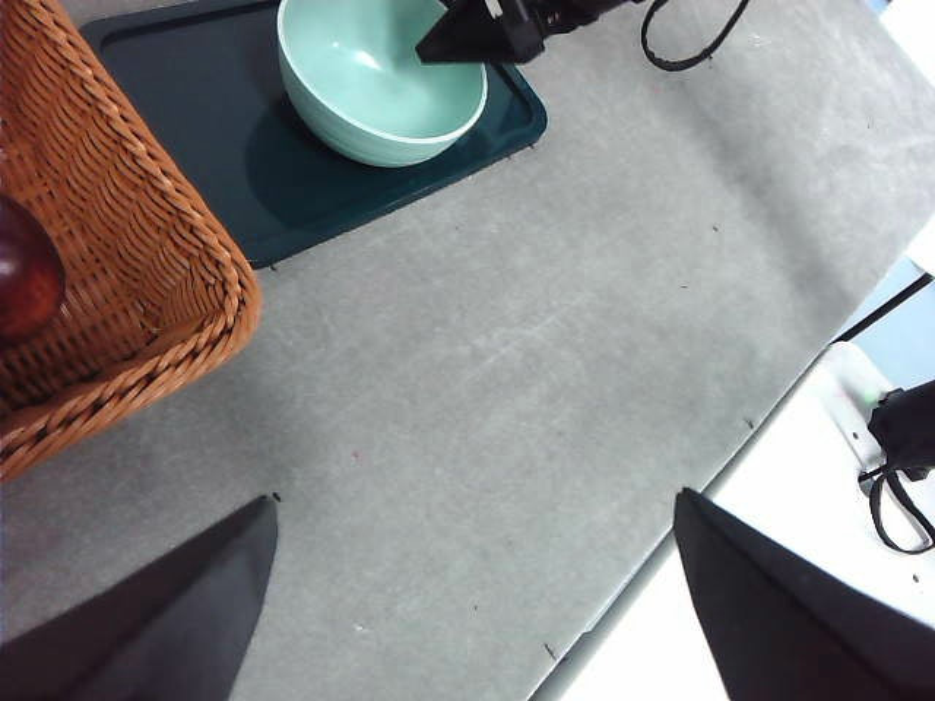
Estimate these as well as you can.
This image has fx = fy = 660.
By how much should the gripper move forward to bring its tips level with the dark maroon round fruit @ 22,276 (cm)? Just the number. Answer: 13.7
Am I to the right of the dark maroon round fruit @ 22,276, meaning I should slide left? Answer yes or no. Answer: Yes.
